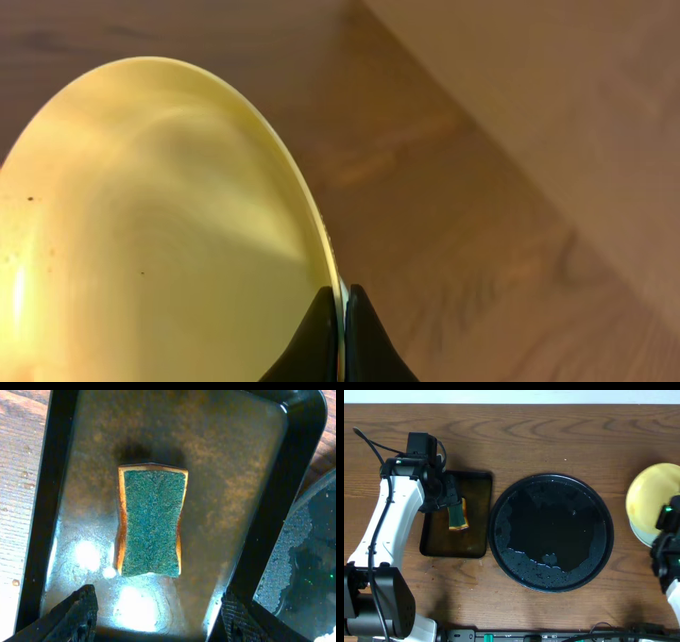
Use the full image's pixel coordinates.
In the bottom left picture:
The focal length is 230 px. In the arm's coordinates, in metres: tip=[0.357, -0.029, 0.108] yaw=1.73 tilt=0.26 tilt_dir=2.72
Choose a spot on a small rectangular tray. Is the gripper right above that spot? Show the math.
Small rectangular tray: at (49, 495)
Where the gripper would land: (142, 534)
Gap right in the image ~ -0.070 m
Gap up in the image ~ 0.030 m
Image right, in the arm's axes = (cos(yaw), sin(yaw)) = (cos(1.73), sin(1.73)) = (-0.159, 0.987)
Image up, in the arm's axes = (-sin(yaw), cos(yaw)) = (-0.987, -0.159)
Move = gap right * image right + gap up * image up = -0.070 * (-0.159, 0.987) + 0.030 * (-0.987, -0.159) = (-0.018, -0.074) m
Goal = tip + move = (0.357, -0.029) + (-0.018, -0.074) = (0.339, -0.103) m
Distance to move = sqrt((-0.018)**2 + (-0.074)**2) = 0.076 m
Lined up (within 0.02 m)? 0.076 >= 0.02, so no
